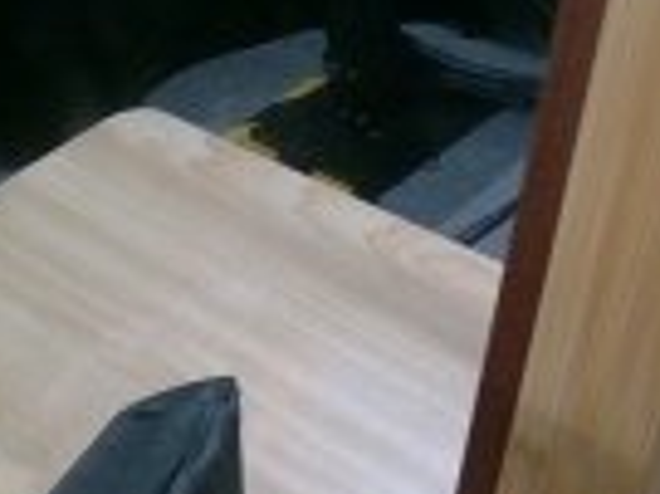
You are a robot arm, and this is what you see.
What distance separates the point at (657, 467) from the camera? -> roughly 10.9 cm
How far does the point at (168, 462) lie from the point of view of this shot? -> roughly 8.4 cm
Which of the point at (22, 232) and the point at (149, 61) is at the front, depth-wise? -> the point at (149, 61)
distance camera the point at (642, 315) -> roughly 10.5 cm
